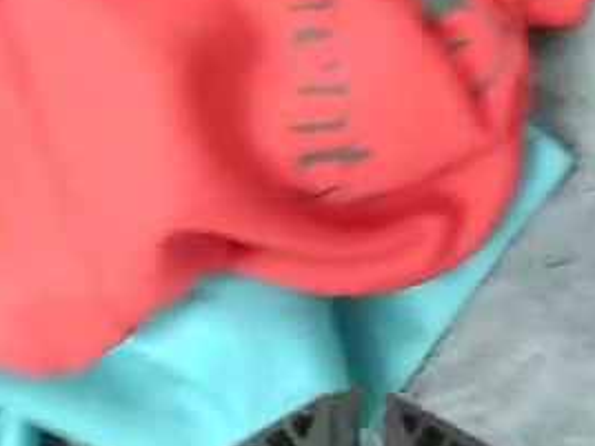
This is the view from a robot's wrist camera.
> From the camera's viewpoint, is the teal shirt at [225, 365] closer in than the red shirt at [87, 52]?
No
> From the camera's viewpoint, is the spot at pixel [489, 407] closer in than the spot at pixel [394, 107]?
No
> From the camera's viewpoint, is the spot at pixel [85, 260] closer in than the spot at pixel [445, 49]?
Yes
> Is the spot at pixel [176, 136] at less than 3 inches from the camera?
No
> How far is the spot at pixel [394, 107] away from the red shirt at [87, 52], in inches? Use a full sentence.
The segment joining the spot at pixel [394, 107] and the red shirt at [87, 52] has a length of 2.4 inches.
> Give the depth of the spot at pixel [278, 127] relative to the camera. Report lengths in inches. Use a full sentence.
The camera depth at the spot at pixel [278, 127] is 8.0 inches.
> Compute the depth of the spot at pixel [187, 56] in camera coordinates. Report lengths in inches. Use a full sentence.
The picture puts the spot at pixel [187, 56] at a depth of 7.6 inches.
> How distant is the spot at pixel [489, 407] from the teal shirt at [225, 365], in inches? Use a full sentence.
Going straight from the teal shirt at [225, 365] to the spot at pixel [489, 407] covers 2.9 inches.
